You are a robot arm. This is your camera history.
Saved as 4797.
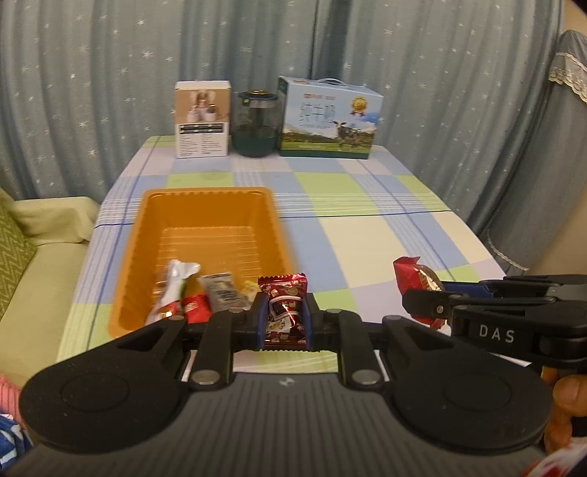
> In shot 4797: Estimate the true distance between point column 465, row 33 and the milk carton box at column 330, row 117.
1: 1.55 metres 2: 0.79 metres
2: 0.79 metres
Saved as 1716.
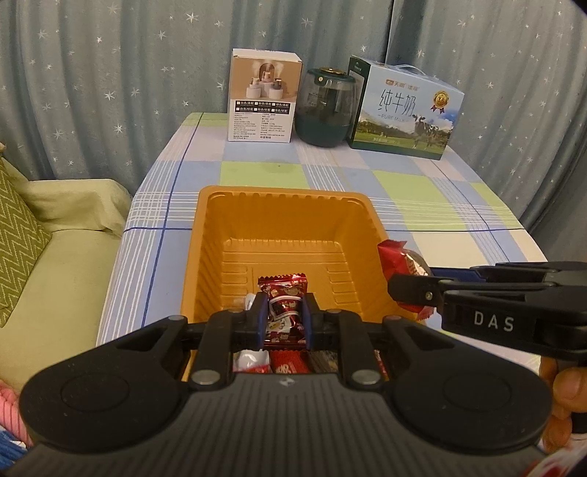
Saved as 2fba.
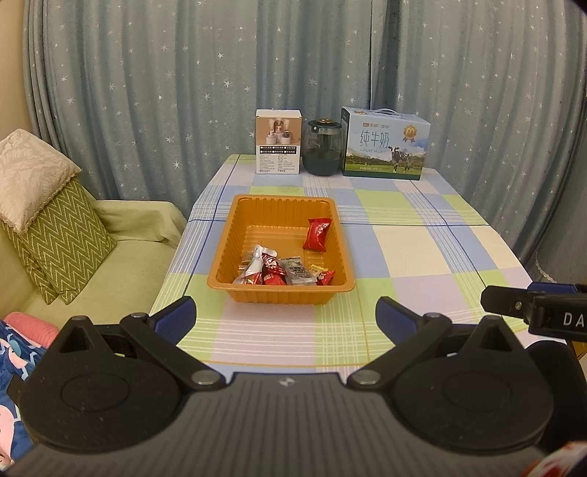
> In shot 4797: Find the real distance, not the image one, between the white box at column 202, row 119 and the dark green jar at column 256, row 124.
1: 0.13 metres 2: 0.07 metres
1: 0.13 metres
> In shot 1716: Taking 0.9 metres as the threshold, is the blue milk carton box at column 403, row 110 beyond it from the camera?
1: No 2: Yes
1: No
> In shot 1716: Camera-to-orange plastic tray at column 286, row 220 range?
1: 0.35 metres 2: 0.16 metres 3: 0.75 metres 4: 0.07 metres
1: 0.35 metres
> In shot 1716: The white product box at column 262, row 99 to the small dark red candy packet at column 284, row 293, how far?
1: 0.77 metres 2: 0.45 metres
2: 0.45 metres
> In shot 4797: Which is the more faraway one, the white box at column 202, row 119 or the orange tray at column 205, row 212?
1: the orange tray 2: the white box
2: the white box
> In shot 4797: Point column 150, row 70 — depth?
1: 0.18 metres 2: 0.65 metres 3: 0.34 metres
2: 0.65 metres
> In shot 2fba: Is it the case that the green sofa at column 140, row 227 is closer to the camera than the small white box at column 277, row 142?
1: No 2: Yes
1: No
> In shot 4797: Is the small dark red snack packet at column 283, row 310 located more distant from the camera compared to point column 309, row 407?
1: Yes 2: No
1: Yes
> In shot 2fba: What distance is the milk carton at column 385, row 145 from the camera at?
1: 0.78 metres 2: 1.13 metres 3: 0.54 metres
1: 0.78 metres
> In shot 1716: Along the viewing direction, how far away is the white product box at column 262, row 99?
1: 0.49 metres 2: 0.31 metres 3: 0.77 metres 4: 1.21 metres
1: 0.49 metres
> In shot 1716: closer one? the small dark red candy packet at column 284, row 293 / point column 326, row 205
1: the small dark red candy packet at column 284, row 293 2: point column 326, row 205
1: the small dark red candy packet at column 284, row 293
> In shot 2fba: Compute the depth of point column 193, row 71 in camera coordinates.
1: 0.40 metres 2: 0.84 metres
2: 0.84 metres
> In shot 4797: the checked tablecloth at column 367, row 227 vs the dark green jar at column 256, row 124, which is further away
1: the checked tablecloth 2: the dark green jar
2: the dark green jar
